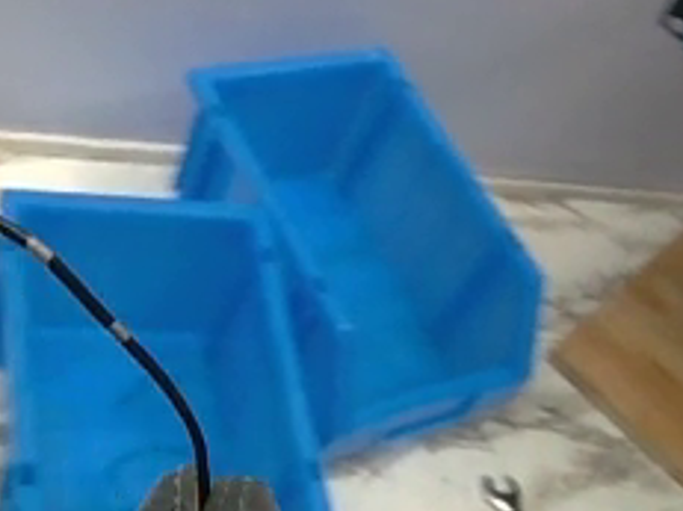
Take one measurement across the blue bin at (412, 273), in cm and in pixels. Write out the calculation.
Actual span ≈ 25.3 cm
Edge pixels: (264, 62), (463, 415)
Apparent span = √((463 − 264)² + (415 − 62)²) = 405 px
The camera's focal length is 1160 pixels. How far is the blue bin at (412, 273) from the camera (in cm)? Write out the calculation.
Depth = focal length × actual span / apparent span = 1160 × 25.3 / 405 = 72.5 cm
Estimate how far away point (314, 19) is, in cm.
76.0
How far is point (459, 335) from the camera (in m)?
0.760
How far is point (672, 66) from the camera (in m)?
0.854
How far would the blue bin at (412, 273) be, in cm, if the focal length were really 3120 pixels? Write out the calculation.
Depth = focal length × actual span / apparent span = 3120 × 25.3 / 405 = 194.9 cm
